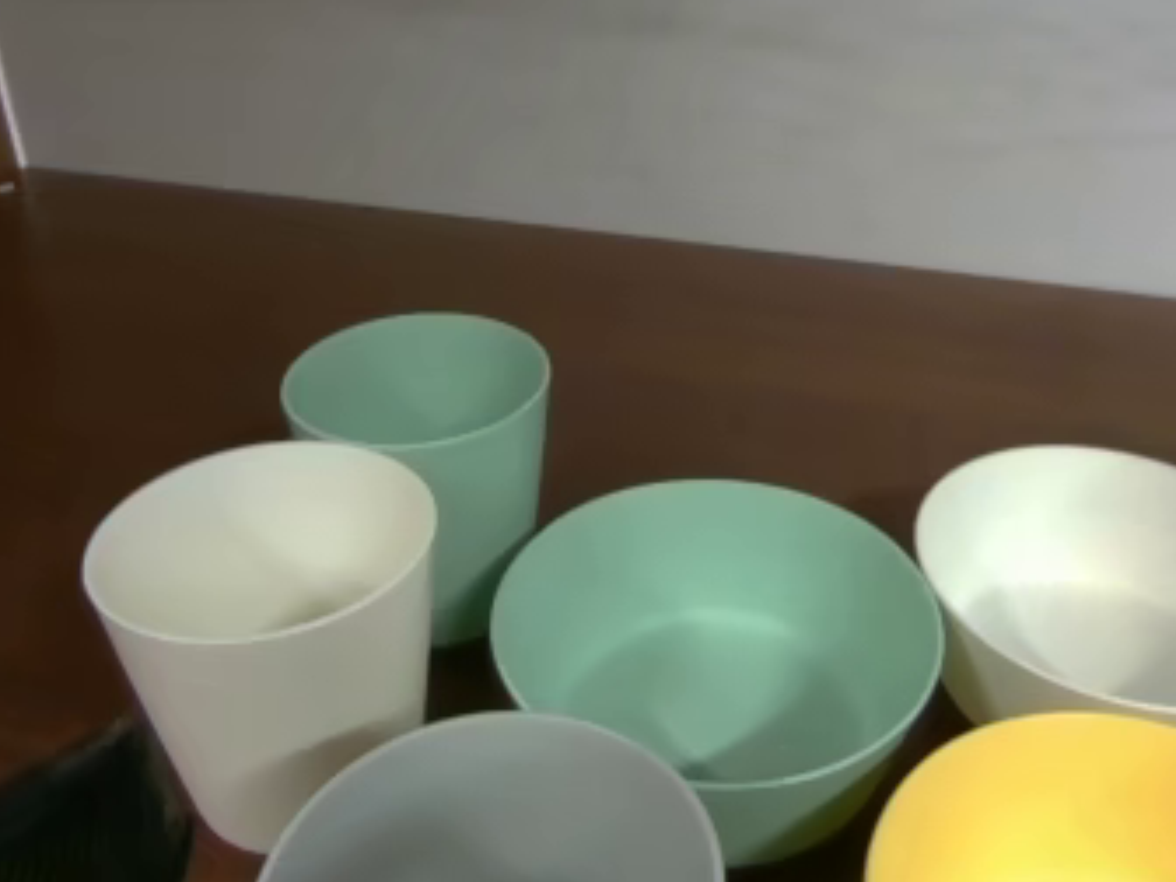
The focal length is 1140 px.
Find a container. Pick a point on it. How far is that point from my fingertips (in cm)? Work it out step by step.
Where the fingertips would meet: at (721, 776), depth: about 9.5 cm
Container: at (491, 873), depth: about 22.8 cm
Forward = object depth - fingertip depth = 22.8 - 9.5 = 13.3 cm
Right of the fingertips: about -4.8 cm
Down from the fingertips: about 6.7 cm
Total distance = sqrt(forward^2 + right^2 + down^2) = sqrt(13.3^2 + (-4.8)^2 + 6.7^2) = 15.6 cm
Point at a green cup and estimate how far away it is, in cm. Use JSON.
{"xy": [421, 386], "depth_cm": 37.1}
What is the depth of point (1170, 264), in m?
0.60
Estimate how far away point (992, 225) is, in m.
0.61
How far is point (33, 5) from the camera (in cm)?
66.1
